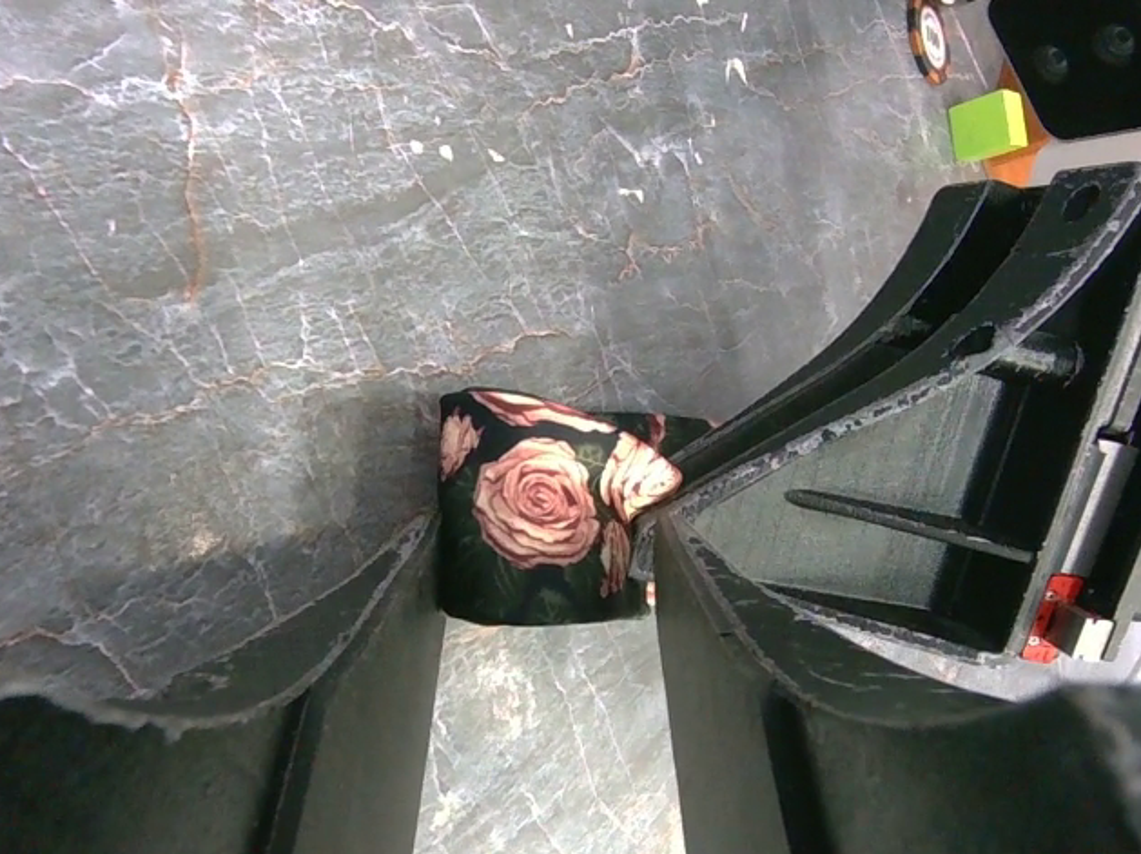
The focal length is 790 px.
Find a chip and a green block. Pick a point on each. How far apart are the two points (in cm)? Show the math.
Chip: at (931, 62), depth ~ 34.4 cm
Green block: at (989, 116), depth ~ 35.2 cm
Offset in the image plane ~ 3.6 cm
Depth offset = 35.2 - 34.4 = 0.8 cm
Distance = sqrt(offset in the image plane**2 + depth offset**2) = sqrt(3.6**2 + 0.8**2) = 3.7 cm
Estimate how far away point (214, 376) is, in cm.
12.7
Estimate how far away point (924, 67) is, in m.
0.34
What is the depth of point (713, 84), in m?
0.23
